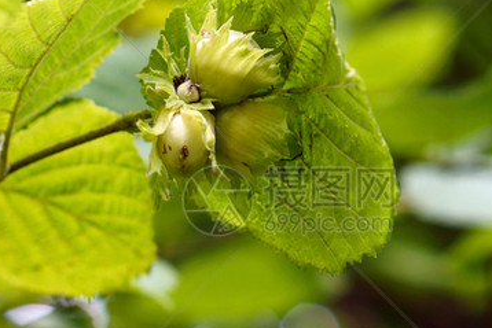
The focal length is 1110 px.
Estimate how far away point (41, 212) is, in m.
0.29
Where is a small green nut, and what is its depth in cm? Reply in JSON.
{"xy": [228, 62], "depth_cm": 23.6}
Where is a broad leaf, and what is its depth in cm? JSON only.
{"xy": [320, 117], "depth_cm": 24.2}
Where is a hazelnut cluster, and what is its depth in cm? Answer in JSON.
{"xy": [217, 104], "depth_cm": 24.1}
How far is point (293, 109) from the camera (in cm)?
24.6
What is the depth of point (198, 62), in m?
0.24
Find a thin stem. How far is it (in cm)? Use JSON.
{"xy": [10, 169], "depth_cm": 26.5}
